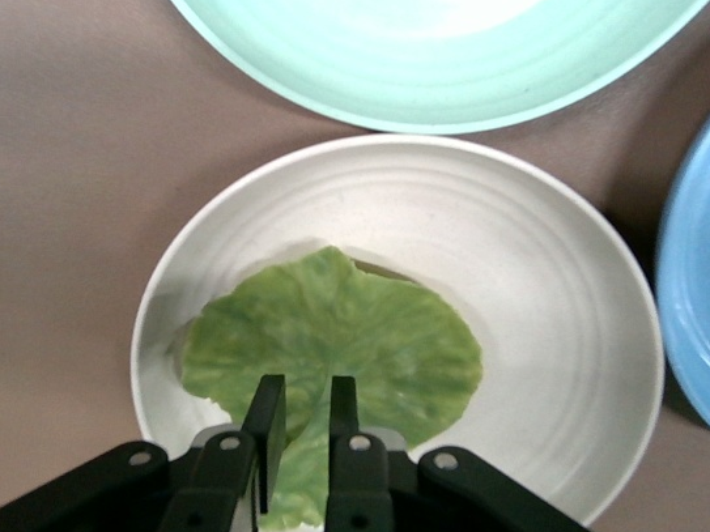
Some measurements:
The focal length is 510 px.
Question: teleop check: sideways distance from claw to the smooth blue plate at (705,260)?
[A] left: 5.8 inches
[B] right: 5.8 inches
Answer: B

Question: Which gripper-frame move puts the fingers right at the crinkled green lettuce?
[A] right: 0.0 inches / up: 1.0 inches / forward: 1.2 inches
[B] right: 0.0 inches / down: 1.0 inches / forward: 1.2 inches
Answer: A

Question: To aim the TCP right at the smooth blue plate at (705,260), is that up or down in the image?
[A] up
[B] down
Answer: A

